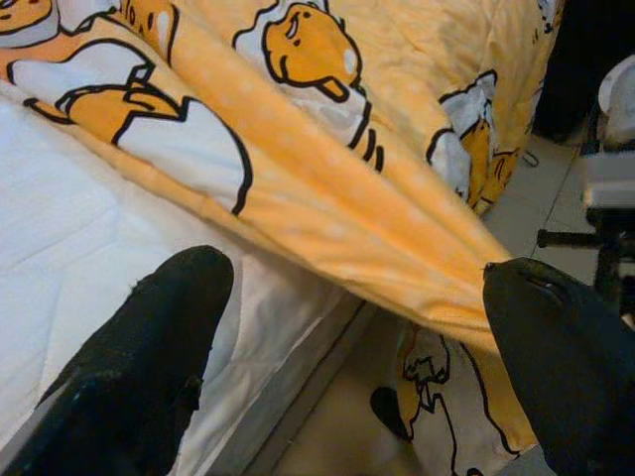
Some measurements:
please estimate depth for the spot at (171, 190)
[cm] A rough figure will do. 30 cm.
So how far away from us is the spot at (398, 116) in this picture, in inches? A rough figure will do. 15 in.
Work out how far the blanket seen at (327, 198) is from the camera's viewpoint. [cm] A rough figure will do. 29 cm.
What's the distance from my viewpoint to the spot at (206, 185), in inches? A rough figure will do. 11 in.
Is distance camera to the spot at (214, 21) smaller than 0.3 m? No.
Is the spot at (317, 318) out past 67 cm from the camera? No.
